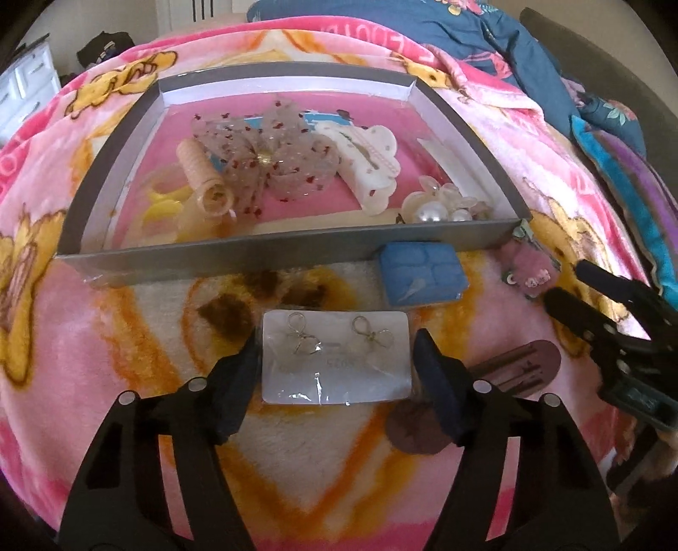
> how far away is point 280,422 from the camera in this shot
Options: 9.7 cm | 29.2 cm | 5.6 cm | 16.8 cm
9.7 cm
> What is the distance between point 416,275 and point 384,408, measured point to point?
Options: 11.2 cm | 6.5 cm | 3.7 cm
6.5 cm
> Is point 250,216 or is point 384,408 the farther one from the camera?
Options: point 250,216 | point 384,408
point 250,216
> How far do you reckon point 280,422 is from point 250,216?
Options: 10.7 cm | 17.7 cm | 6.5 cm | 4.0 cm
10.7 cm
